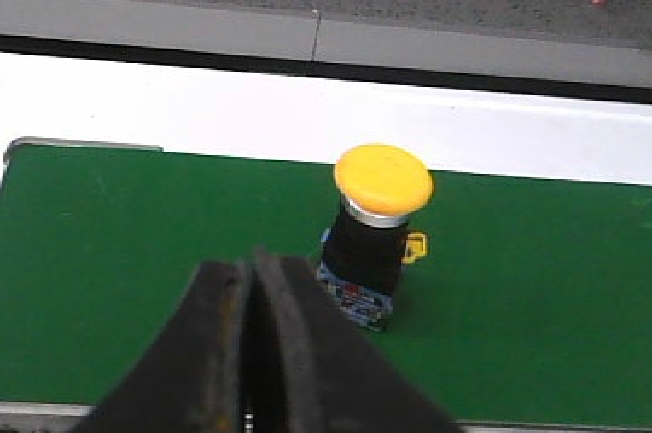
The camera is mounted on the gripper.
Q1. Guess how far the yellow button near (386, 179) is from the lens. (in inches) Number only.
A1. 12.7

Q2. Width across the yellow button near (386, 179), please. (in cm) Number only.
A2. 3.7

